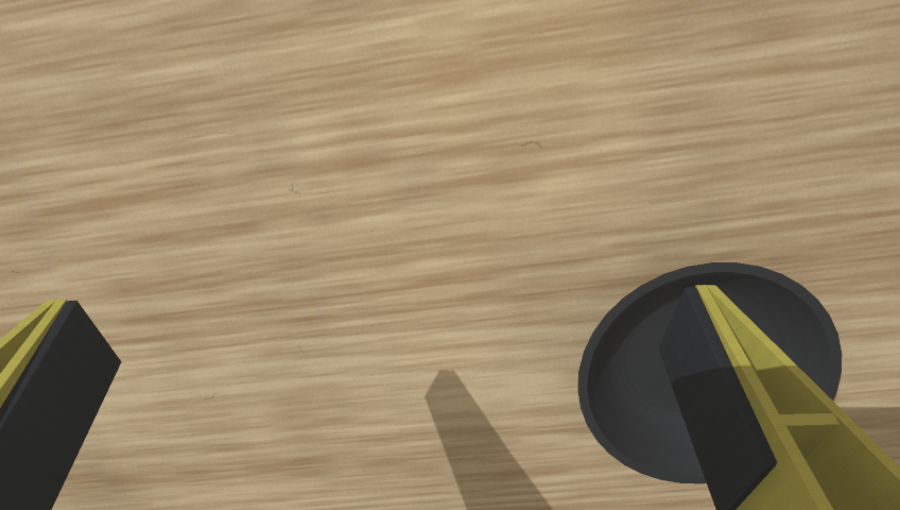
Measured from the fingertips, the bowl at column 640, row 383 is 12.2 centimeters away.
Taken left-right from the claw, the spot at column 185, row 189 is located 7.4 centimeters to the left.
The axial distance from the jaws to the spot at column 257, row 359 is 5.6 centimeters.
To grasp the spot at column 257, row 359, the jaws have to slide left.
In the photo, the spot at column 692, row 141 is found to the right of the gripper.
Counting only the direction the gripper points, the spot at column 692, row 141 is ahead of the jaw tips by 7.8 centimeters.
